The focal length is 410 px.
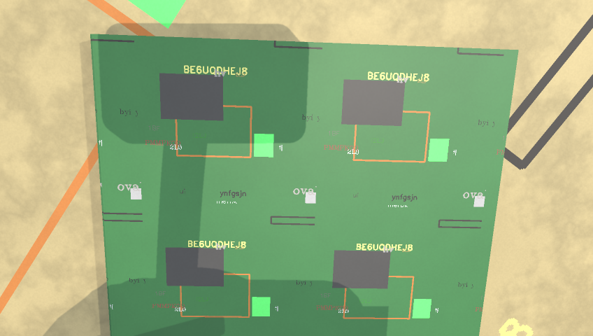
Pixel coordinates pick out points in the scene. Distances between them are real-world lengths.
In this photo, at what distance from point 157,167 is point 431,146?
0.337 feet

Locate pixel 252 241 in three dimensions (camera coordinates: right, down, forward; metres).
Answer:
(-0.017, 0.029, 0.161)

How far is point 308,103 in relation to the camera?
151 mm

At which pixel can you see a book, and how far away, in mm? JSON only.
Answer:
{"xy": [298, 185], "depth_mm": 157}

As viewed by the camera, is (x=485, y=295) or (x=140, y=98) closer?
(x=140, y=98)

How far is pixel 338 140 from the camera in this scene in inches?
6.08

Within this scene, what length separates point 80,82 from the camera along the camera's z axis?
0.156 metres

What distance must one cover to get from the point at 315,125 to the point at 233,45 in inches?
1.60

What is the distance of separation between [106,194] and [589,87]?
19.1 centimetres

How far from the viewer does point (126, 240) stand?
0.524 ft

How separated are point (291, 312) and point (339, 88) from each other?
3.58 inches

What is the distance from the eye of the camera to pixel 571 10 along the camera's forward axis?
157 mm

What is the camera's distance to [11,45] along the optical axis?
15.3 cm

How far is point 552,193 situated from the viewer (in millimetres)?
172

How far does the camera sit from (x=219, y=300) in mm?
166

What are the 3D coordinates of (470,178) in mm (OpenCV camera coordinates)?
(67, 4, 159)

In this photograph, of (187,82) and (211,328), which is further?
(211,328)
